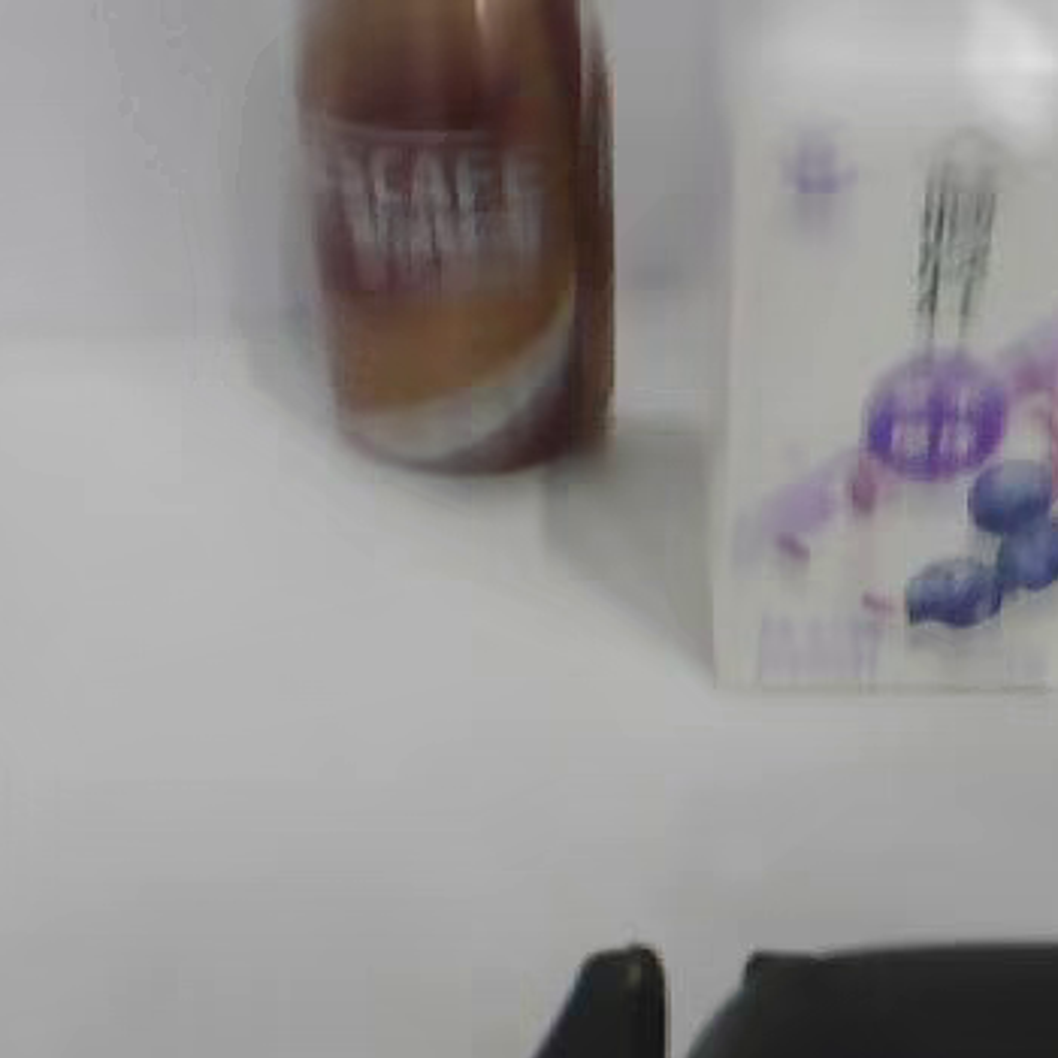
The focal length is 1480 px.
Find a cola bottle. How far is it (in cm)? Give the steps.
Pixel: (454, 113)
Edges: (319, 237), (609, 230)
Size in pixels = √((609 - 319)² + (237 - 230)²) = 290 px
Physical size ≈ 5.2 cm
Depth = focal length · physical size / size in pixels = 1480 · 5.2 / 290 = 26.5 cm
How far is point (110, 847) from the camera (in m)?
0.20
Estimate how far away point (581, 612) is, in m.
0.25
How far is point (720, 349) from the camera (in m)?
0.20
